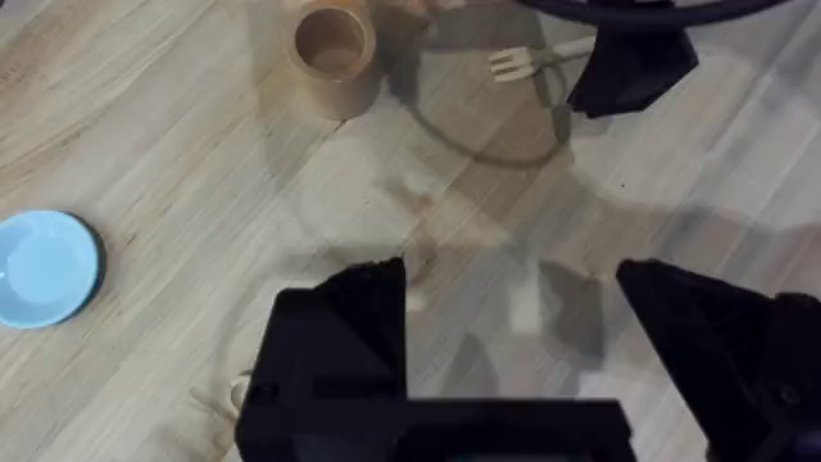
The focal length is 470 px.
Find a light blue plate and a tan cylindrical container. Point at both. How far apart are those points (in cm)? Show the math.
Light blue plate: at (49, 252), depth ≈ 31.8 cm
Tan cylindrical container: at (331, 45), depth ≈ 32.8 cm
Offset in the image plane ≈ 23.9 cm
Depth offset = 32.8 - 31.8 = 1.0 cm
Straight-line distance = √(offset in the image plane² + depth offset²) = √(23.9² + 1.0²) = 23.9 cm
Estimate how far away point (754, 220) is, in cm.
34.7
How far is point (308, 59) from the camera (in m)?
0.313
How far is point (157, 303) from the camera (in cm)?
31.9
